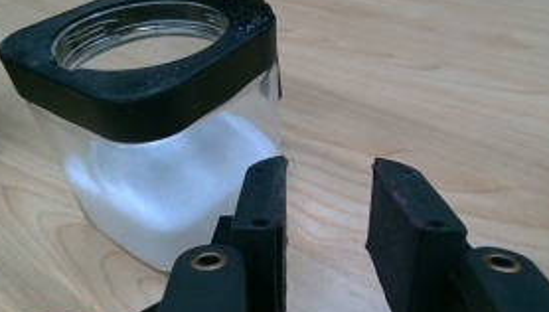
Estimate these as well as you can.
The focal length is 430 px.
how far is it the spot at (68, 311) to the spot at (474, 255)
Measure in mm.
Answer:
approx 144 millimeters
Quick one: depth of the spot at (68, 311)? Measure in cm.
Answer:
It's about 15.6 centimeters away.
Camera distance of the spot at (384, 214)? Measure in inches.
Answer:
The spot at (384, 214) sits about 3.6 inches away.
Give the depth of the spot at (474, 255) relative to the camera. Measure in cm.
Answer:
It's roughly 7.1 centimeters from the lens.
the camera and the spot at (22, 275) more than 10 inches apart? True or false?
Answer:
False.
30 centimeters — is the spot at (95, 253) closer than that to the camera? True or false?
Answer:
True.
